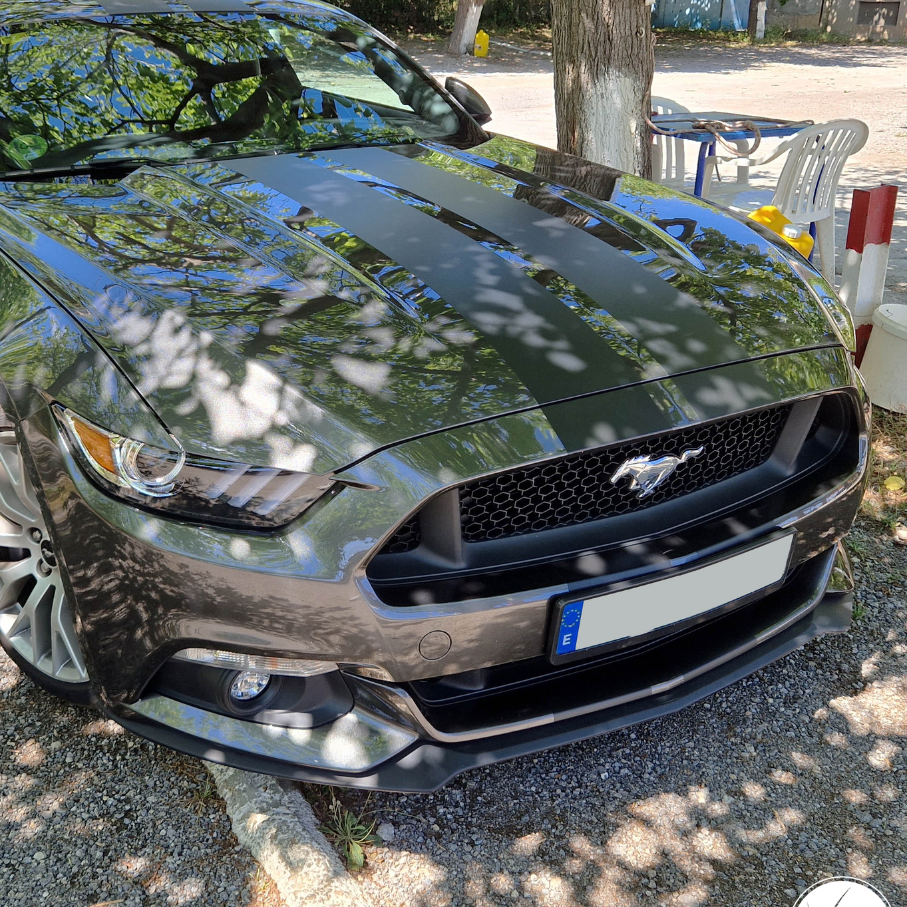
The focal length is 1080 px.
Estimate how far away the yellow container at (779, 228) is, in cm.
444.5
